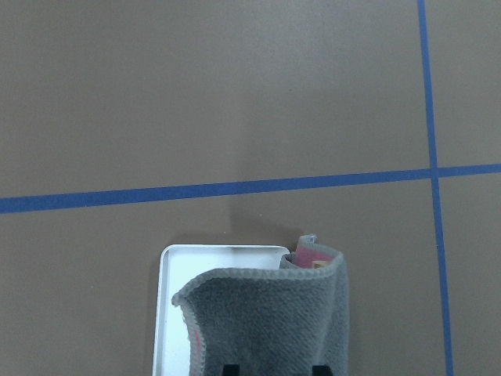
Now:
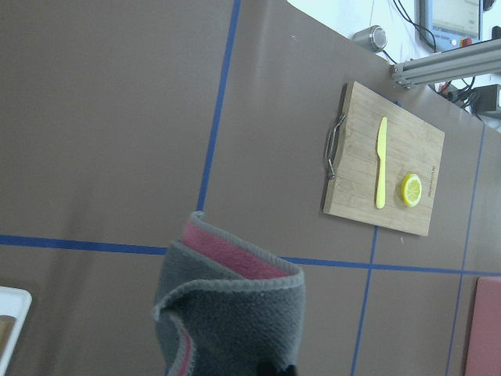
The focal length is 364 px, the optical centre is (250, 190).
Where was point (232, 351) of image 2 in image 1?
moved
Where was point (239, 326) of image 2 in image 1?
moved
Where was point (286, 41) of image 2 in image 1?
out of view
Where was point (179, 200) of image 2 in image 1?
[407, 106]
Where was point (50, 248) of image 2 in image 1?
[289, 189]
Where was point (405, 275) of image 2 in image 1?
out of view
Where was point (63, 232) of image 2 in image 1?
[297, 167]
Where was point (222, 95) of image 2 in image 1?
out of view
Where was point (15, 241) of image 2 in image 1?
[252, 186]
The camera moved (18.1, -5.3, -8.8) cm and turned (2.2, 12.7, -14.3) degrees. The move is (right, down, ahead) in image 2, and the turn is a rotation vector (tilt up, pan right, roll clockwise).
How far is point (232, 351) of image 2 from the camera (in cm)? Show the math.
Match in image 1: it moved, so can't triangulate
Depth ≈ 15.5 cm
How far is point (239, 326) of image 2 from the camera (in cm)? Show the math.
Match in image 1: it moved, so can't triangulate
Depth ≈ 15.3 cm
